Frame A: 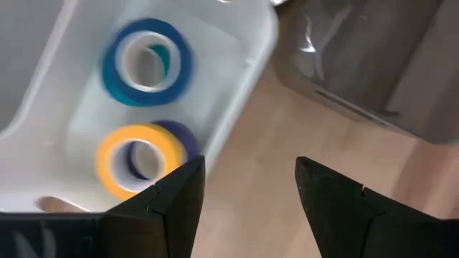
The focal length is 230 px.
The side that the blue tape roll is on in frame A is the left.
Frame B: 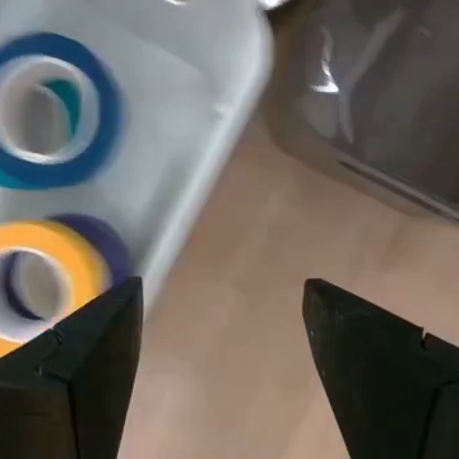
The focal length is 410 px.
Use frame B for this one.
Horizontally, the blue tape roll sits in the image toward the left.
